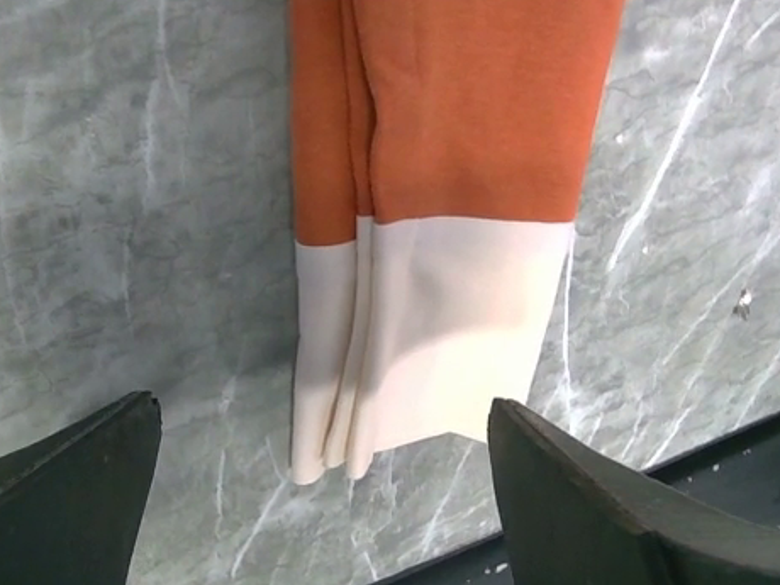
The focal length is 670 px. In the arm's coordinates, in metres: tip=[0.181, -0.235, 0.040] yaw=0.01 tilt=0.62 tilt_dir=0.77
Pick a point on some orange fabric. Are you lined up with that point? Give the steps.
Orange fabric: pixel (455, 39)
Spot straight below the gripper: (271, 349)
Offset right in the picture ≈ 0.040 m
Offset up in the picture ≈ 0.075 m
Picture right, in the arm's axes = (cos(yaw), sin(yaw)) = (cos(0.01), sin(0.01)) = (1.000, 0.010)
Picture up, in the arm's axes = (-sin(yaw), cos(yaw)) = (-0.010, 1.000)
Move = offset right * picture right + offset up * picture up = 0.040 * (1.000, 0.010) + 0.075 * (-0.010, 1.000) = (0.039, 0.075) m
Target = tip + move = (0.181, -0.235) + (0.039, 0.075) = (0.220, -0.160) m
Length of the move = sqrt(0.039^2 + 0.075^2) = 0.085 m
Lined up (within 0.02 m)? 0.085 >= 0.02, so no
